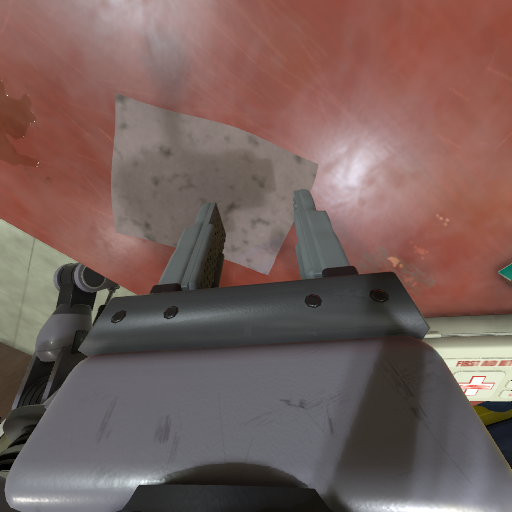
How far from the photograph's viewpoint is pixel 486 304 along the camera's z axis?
0.833 feet

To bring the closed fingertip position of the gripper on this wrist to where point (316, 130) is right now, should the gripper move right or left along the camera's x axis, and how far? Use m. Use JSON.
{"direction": "right", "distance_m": 0.051}

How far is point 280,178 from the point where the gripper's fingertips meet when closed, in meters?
0.075

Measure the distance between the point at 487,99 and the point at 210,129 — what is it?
0.721ft

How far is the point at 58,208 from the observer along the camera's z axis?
9.60 inches

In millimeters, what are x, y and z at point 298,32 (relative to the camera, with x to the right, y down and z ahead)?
(31, -163, 156)

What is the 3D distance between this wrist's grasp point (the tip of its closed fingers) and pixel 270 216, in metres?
0.077

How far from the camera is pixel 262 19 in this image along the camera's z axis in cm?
15.5

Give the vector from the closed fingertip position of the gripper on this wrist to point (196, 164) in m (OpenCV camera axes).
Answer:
(-0.058, -0.059, 0.056)

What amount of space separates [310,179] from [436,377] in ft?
0.619

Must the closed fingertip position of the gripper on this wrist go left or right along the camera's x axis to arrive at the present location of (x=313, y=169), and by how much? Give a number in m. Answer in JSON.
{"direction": "right", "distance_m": 0.053}

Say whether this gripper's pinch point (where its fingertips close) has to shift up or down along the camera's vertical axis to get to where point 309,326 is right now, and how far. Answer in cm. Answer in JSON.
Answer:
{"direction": "down", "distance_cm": 4.7}

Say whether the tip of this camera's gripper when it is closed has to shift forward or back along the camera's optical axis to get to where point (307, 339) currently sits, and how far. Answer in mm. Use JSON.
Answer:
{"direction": "back", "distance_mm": 96}

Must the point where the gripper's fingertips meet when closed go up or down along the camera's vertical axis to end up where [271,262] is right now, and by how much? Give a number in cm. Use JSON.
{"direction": "down", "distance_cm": 3.7}

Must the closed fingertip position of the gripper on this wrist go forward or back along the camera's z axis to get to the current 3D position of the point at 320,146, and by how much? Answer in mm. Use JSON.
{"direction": "forward", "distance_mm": 40}

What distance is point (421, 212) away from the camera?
0.210 meters

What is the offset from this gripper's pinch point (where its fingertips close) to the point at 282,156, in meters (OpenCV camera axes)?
(0.023, -0.062, 0.046)

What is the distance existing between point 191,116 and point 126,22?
7.3cm

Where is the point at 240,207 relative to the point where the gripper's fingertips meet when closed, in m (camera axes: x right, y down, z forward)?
(-0.017, -0.021, 0.073)

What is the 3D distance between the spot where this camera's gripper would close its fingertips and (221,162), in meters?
0.086
